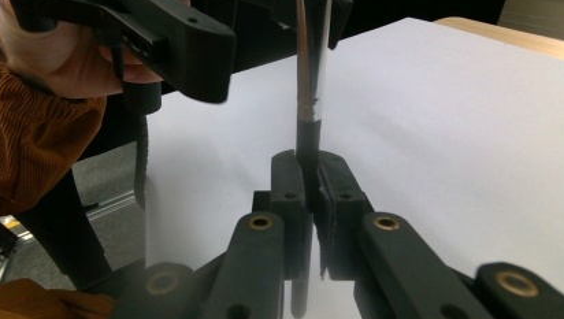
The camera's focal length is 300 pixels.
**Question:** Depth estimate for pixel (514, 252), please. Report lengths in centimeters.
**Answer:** Around 19.3 cm

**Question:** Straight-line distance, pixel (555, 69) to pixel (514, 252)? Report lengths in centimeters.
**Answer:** Around 27.1 cm

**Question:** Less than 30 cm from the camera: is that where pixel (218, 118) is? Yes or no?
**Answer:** No

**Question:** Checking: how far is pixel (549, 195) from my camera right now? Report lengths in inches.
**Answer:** Around 8.7 in

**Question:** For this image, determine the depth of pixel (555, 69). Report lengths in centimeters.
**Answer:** Around 33.9 cm

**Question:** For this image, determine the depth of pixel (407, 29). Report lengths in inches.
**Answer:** Around 19.8 in

